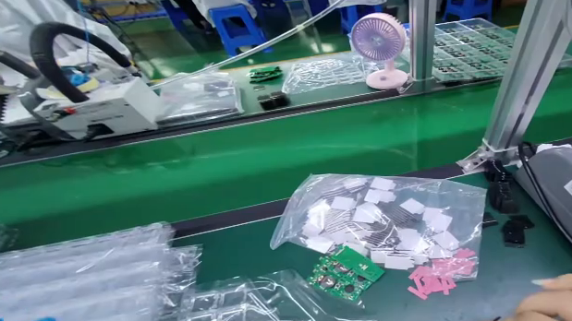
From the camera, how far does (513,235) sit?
310 mm

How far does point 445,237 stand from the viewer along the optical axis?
0.34 meters

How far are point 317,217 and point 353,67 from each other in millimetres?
654

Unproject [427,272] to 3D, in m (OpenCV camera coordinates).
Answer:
(0.168, 0.186, 0.319)

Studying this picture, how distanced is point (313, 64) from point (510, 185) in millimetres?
773

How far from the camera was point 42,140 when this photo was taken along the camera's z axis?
89.5 cm

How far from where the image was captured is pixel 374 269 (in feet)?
1.13

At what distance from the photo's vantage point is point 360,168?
3.825ft

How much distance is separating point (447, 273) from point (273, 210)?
1.061ft

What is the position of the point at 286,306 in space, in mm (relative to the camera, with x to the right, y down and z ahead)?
(-2, 240, 364)

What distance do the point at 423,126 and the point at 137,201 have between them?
0.69m

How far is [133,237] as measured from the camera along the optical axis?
47.5 centimetres

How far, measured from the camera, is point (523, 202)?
0.34 m

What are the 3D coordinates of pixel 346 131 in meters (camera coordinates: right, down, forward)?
(0.173, -0.117, 0.873)

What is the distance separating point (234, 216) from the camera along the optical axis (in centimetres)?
54.4

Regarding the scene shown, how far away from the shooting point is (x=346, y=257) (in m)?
0.37
